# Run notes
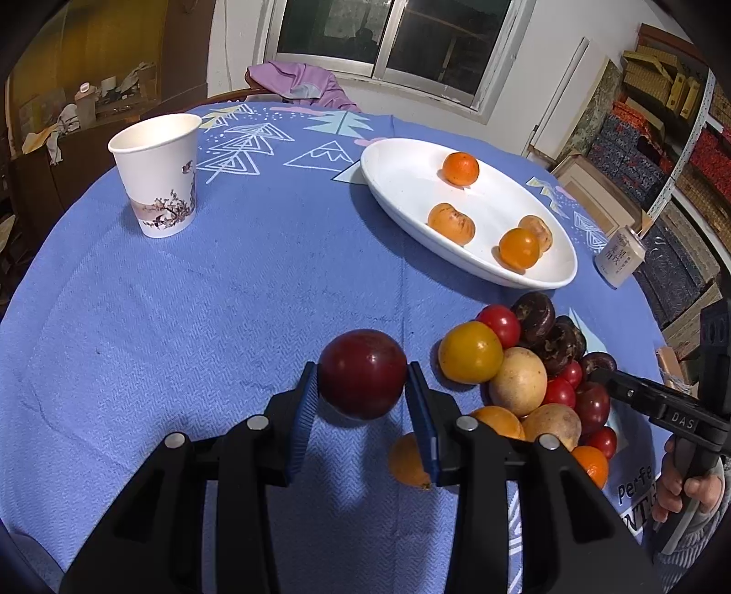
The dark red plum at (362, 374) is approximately 4 cm in width.
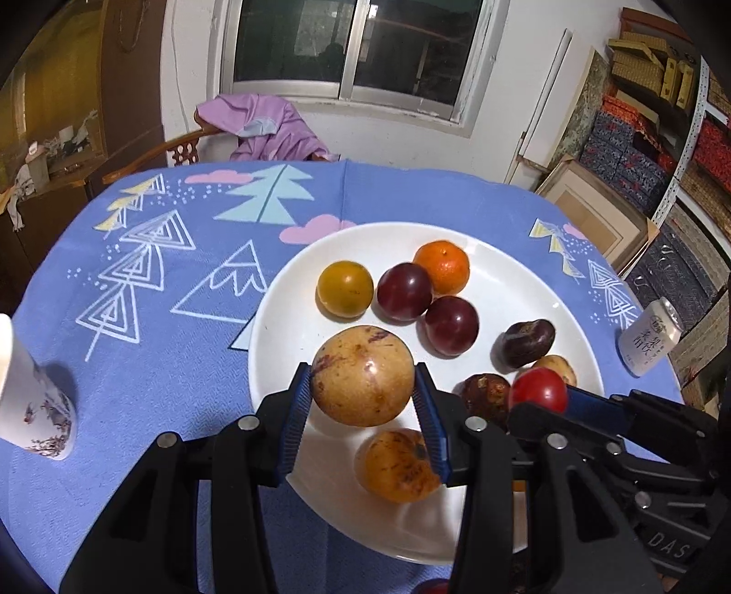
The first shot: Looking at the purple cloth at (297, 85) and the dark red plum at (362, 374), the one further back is the purple cloth.
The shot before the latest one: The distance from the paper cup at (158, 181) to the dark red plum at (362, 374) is 18 cm.
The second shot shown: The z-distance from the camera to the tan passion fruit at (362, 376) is 10 cm.
